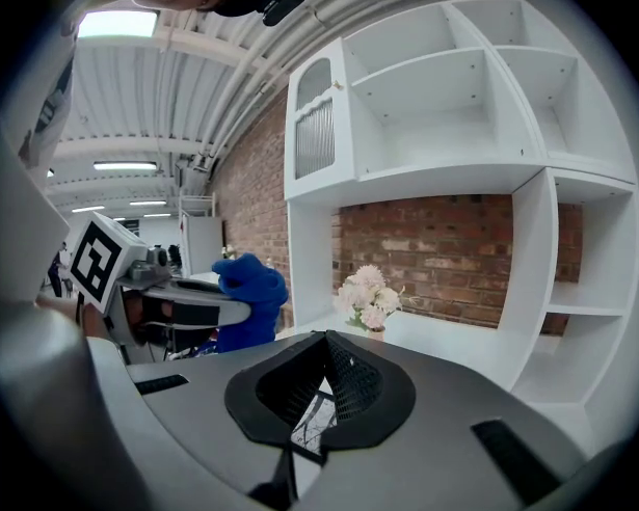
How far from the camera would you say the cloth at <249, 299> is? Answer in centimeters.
about 13.6 centimeters
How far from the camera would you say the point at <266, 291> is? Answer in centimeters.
about 13.9 centimeters
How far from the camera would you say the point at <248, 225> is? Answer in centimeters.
about 154.0 centimeters
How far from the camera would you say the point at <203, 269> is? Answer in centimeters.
about 189.1 centimeters
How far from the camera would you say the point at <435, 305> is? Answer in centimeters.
about 49.9 centimeters
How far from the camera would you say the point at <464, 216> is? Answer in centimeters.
about 40.4 centimeters
